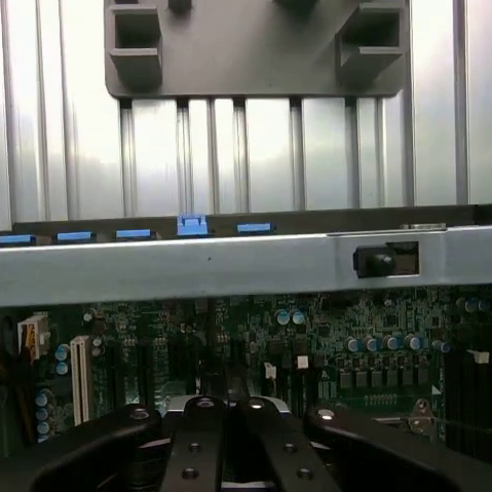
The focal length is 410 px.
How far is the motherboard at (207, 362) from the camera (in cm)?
27.2
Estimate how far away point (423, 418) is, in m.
0.268
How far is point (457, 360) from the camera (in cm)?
26.6
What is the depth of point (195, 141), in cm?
28.2
